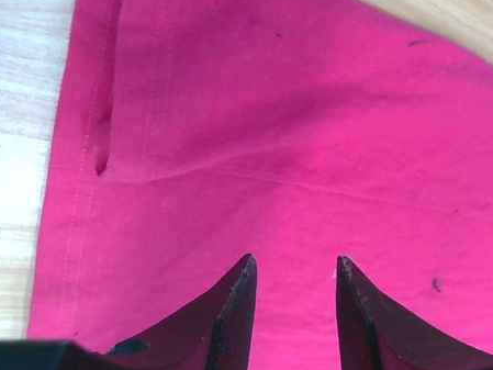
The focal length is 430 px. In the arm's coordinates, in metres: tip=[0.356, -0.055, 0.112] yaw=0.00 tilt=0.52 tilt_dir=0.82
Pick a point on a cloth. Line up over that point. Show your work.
Cloth: at (245, 111)
Going straight down, the gripper lands at: (228, 163)
Gap right in the image: about 0.010 m
Gap up in the image: about 0.029 m
Image right, in the arm's axes = (cos(yaw), sin(yaw)) = (cos(0.00), sin(0.00)) = (1.000, 0.000)
Image up, in the arm's axes = (-sin(yaw), cos(yaw)) = (0.000, 1.000)
Move = gap right * image right + gap up * image up = 0.010 * (1.000, 0.000) + 0.029 * (0.000, 1.000) = (0.010, 0.029) m
New position = tip + move = (0.356, -0.055) + (0.010, 0.029) = (0.366, -0.026) m
Distance to move = sqrt(0.010^2 + 0.029^2) = 0.031 m
Lined up already (within 0.02 m)? 0.031 >= 0.02, so no
